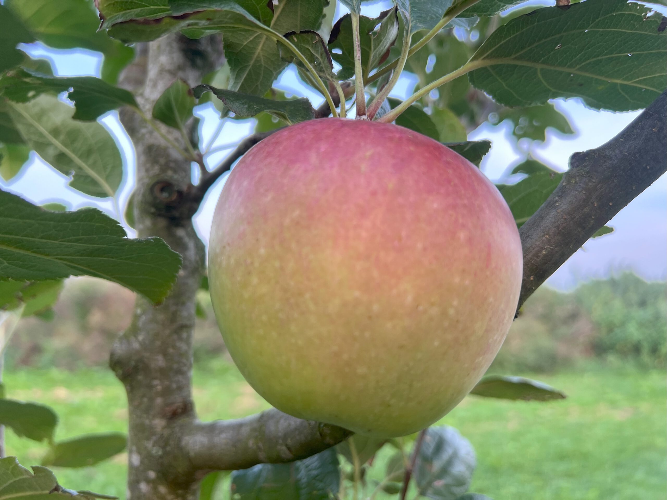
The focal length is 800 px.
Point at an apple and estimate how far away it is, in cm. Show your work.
Pixel: (363, 275)
Opposite edges: (259, 144), (461, 398)
Size in the image = sqrt((461 - 259)^2 + (398 - 144)^2) = 325 px
Actual size ≈ 7.8 cm
Depth = focal length * actual size / size in the image = 800 * 7.8 / 325 = 19.2 cm
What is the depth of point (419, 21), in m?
0.214
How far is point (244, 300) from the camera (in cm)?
19.5
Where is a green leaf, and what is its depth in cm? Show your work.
Pixel: (261, 105)
Opposite edges: (194, 92), (314, 114)
Size in the image = sqrt((314 - 194)^2 + (114 - 92)^2) = 122 px
Actual size ≈ 3.4 cm
Depth = focal length * actual size / size in the image = 800 * 3.4 / 122 = 22.3 cm
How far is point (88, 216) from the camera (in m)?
0.214
